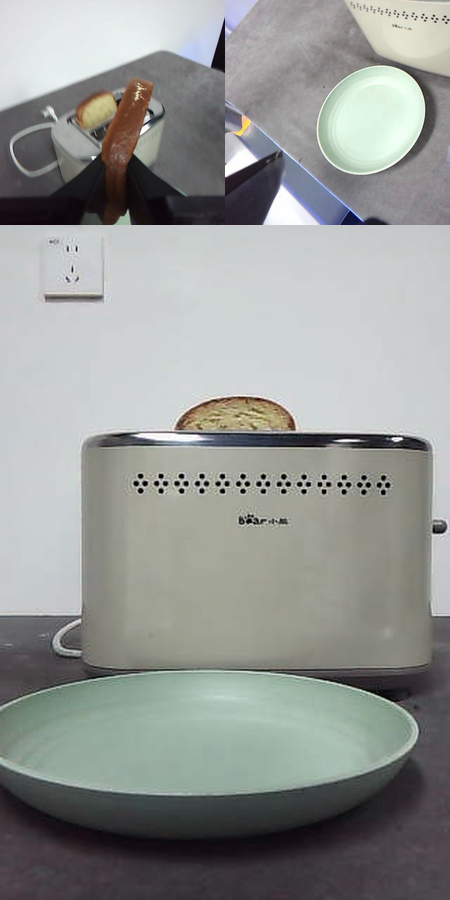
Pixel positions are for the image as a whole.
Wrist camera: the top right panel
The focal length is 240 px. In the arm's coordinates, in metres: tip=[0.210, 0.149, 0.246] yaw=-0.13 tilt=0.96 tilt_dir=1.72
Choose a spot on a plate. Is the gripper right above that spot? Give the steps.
Plate: at (373, 119)
Spot straight below the gripper: (430, 214)
Offset right in the image ~ -0.080 m
Offset up in the image ~ 0.155 m
Image right, in the arm's axes = (cos(yaw), sin(yaw)) = (cos(-0.13), sin(-0.13)) = (0.992, -0.130)
Image up, in the arm's axes = (-sin(yaw), cos(yaw)) = (0.130, 0.992)
Move = offset right * image right + offset up * image up = -0.080 * (0.992, -0.130) + 0.155 * (0.130, 0.992) = (-0.059, 0.164) m
Target = tip + move = (0.210, 0.149) + (-0.059, 0.164) = (0.151, 0.313) m
Distance to move = sqrt((-0.059)**2 + 0.164**2) = 0.174 m
Lined up (within 0.02 m)? 0.174 >= 0.02, so no
